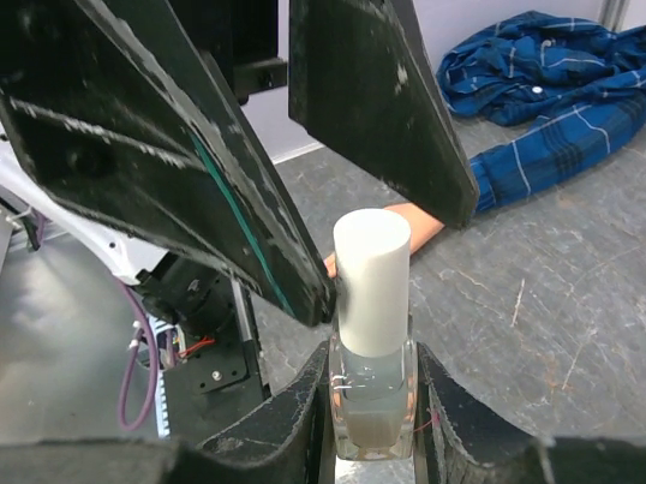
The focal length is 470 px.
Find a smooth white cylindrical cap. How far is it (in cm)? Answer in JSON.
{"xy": [372, 238], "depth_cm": 9.1}
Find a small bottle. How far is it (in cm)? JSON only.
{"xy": [372, 352], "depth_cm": 10.5}
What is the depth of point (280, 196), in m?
0.09
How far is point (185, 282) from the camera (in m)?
0.49
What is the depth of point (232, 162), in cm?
8.6
